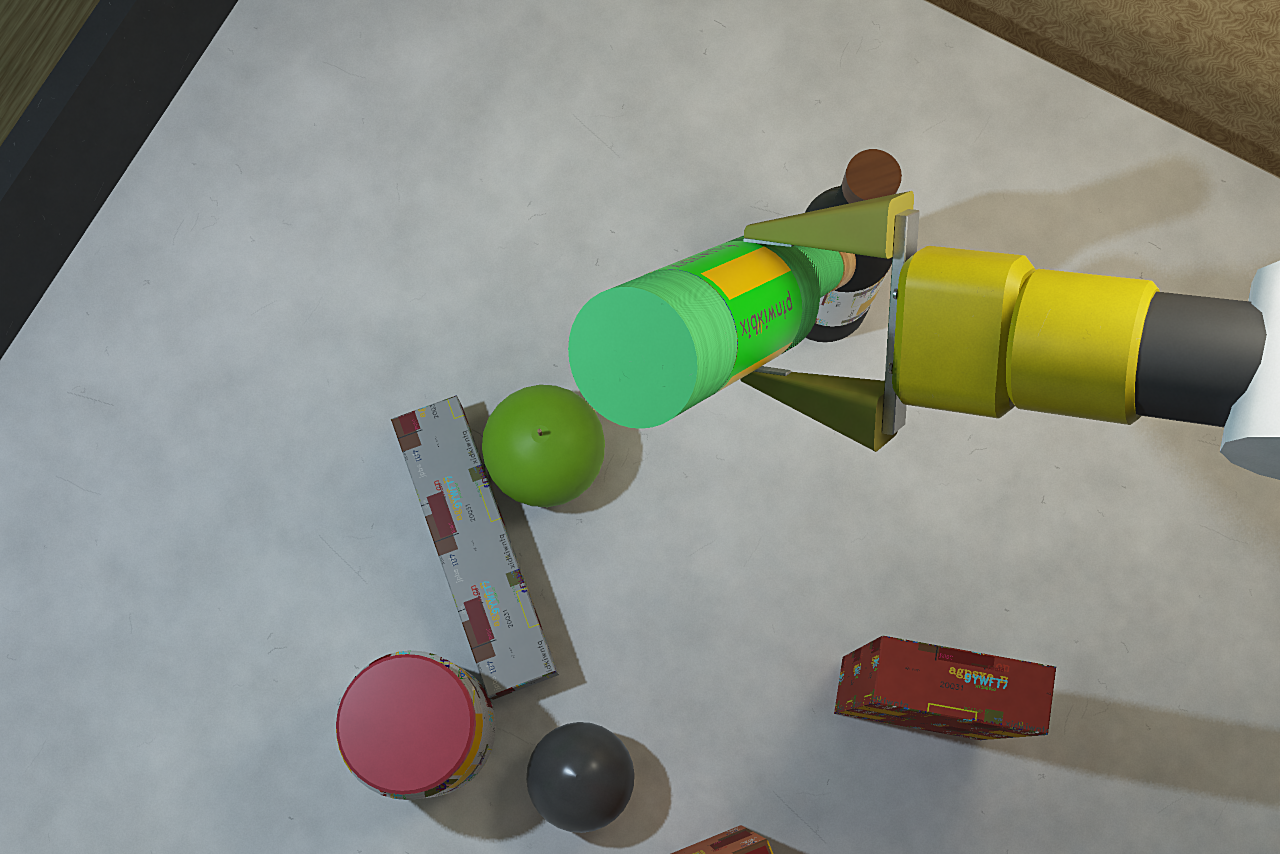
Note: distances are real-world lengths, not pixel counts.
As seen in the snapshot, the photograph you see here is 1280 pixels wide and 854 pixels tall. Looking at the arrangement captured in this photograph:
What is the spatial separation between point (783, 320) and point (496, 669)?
14.43 inches

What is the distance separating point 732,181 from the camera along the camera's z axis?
109.1 cm

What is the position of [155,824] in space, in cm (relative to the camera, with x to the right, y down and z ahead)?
(-30.7, 25.2, 100.0)

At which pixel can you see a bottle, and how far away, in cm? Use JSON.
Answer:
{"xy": [697, 326], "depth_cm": 64.2}

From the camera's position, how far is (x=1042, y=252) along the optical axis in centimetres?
108.0

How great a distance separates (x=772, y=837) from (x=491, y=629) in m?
0.221

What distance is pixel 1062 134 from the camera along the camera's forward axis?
109.9 cm

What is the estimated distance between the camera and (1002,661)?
2.793 feet

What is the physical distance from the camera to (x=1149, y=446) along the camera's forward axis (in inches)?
41.42

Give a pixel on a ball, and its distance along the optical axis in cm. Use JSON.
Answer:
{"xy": [580, 777], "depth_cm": 94.1}

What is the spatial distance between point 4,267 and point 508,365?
328mm

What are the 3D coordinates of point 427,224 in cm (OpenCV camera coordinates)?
(-14.6, -13.9, 108.4)

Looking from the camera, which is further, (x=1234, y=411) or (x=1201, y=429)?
(x=1201, y=429)

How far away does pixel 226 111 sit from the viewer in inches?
43.36

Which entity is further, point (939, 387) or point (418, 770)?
point (418, 770)

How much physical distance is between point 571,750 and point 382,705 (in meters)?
0.120

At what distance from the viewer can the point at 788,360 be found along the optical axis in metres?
1.064

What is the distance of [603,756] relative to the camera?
0.949 m

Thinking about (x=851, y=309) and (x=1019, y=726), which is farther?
(x=851, y=309)
